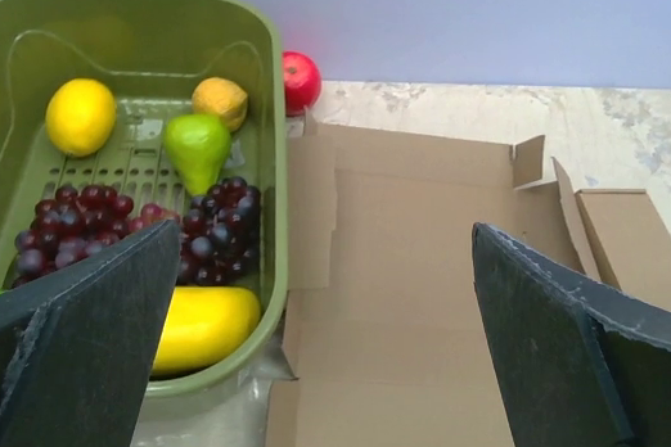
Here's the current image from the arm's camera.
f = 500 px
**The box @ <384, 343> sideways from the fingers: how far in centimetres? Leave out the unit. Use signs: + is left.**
-4

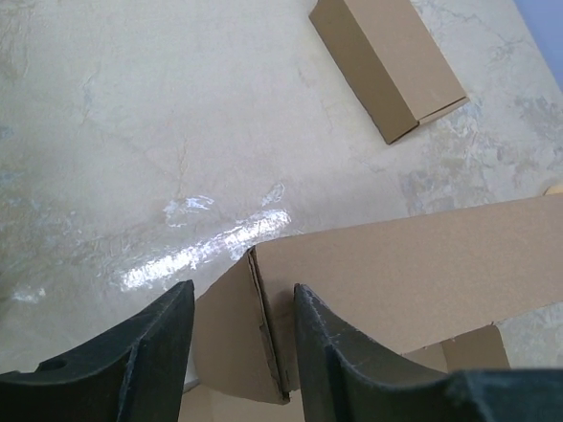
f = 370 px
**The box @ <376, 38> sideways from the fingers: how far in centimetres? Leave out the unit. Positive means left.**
-13

